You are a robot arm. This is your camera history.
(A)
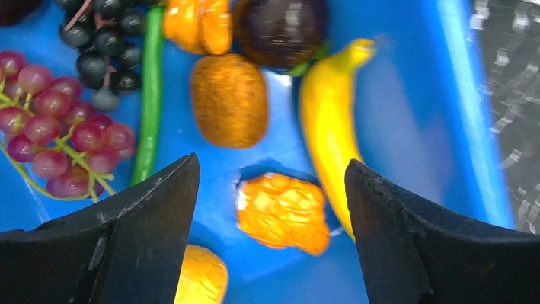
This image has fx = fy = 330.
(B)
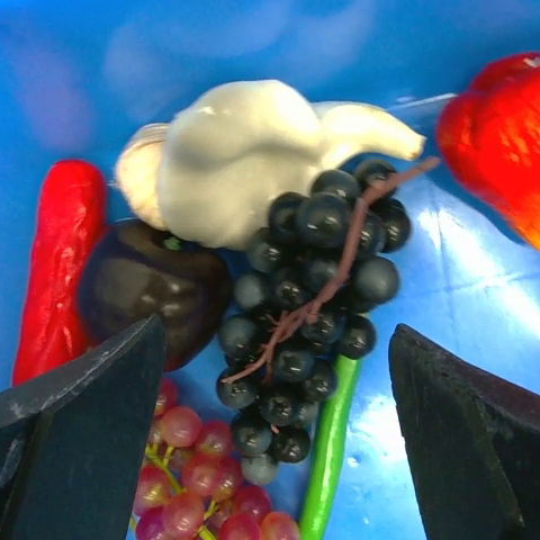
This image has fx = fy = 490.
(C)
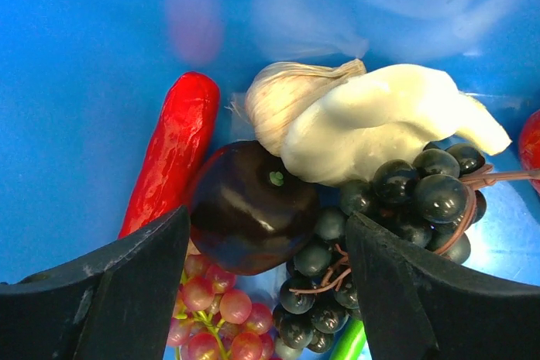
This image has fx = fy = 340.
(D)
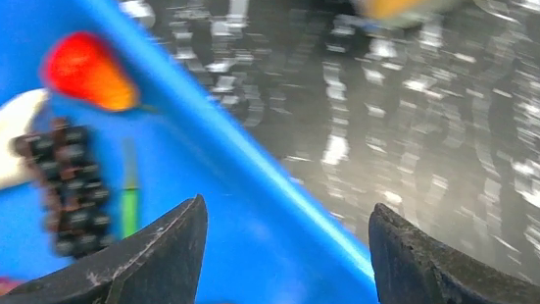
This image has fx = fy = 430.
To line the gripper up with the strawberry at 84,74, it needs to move 17.2 cm to the left.
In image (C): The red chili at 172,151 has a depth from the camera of 16.9 cm.
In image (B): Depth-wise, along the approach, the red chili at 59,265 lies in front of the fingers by 5.5 cm.
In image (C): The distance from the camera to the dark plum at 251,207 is 14.2 cm.
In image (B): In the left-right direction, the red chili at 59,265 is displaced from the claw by 9.3 cm to the left.
